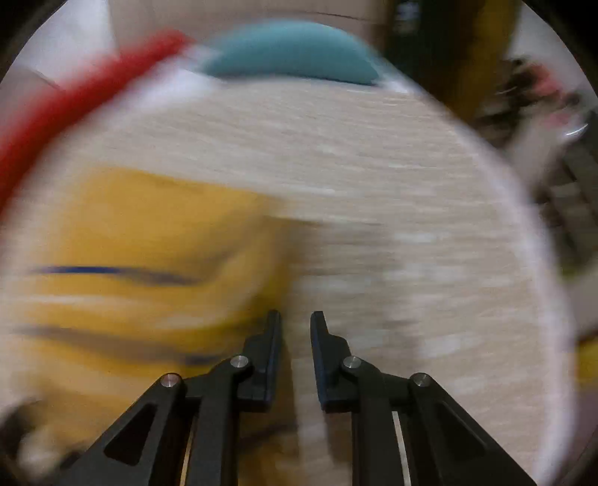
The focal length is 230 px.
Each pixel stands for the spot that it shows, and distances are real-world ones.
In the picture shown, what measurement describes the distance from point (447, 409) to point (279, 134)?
0.288 meters

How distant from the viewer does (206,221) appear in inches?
6.78

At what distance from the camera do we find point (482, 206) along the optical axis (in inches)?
7.94

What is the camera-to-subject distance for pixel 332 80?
0.374 metres

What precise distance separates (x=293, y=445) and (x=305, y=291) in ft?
0.347

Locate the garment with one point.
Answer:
(142, 254)

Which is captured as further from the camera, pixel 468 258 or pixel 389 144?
pixel 389 144

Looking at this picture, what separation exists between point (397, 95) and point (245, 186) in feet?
1.333

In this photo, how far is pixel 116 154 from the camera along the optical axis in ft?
0.806

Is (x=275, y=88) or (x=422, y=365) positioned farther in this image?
(x=275, y=88)

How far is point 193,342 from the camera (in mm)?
121

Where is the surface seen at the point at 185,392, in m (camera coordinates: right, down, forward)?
(-0.041, 0.052, 0.066)

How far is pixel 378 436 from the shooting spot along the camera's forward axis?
0.044 metres

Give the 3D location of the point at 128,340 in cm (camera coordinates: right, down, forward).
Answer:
(-11.3, 5.8, 11.4)

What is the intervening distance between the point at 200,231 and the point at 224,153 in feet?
0.379

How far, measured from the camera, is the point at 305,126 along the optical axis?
26.2cm

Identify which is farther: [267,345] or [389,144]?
[389,144]

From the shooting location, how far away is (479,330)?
0.448ft
